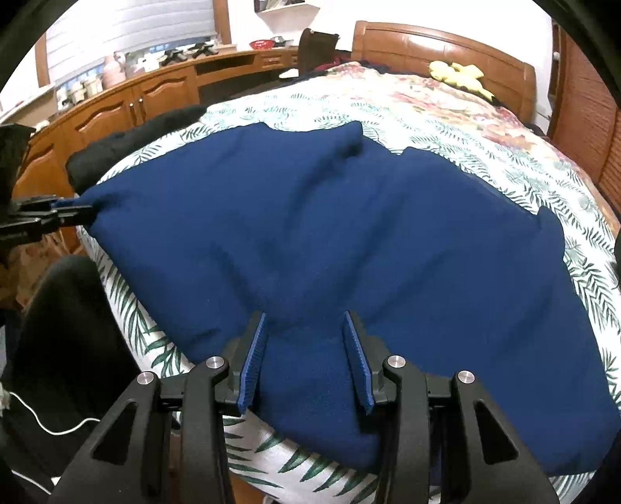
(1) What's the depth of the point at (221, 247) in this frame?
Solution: about 14.9 cm
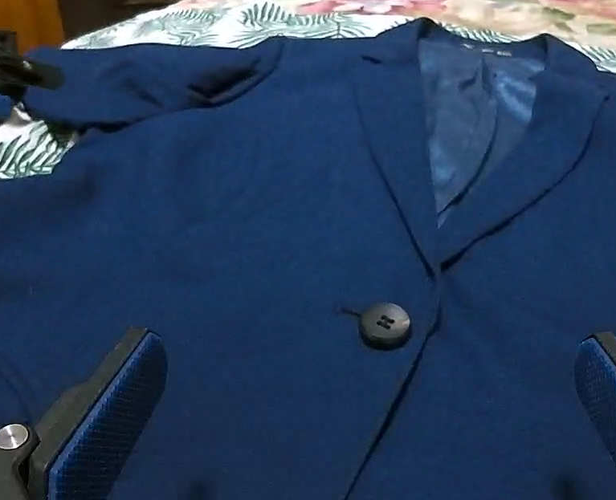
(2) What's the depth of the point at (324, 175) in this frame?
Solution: about 27.5 cm
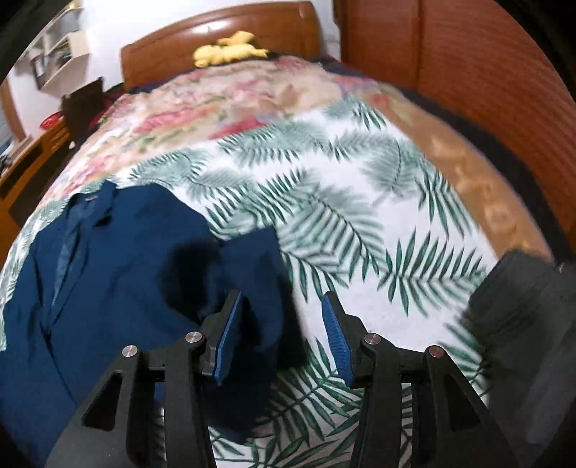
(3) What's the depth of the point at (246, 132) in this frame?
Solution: about 40.1 cm
